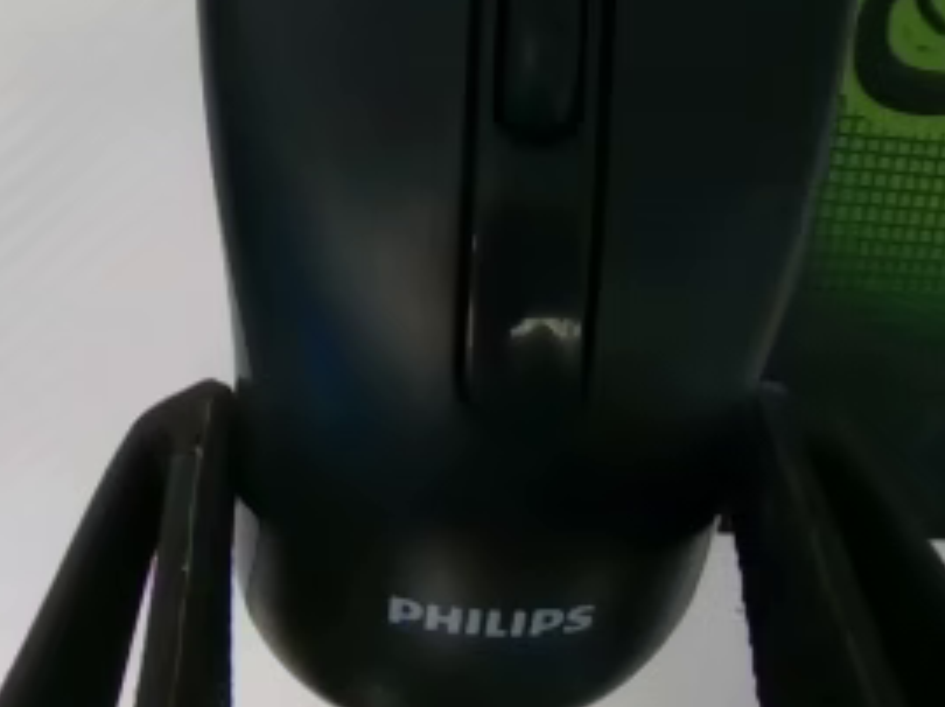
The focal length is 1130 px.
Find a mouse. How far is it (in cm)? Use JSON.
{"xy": [523, 22], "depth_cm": 9.2}
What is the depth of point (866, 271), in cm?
25.0
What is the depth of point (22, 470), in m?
0.242
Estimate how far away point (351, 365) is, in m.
0.102
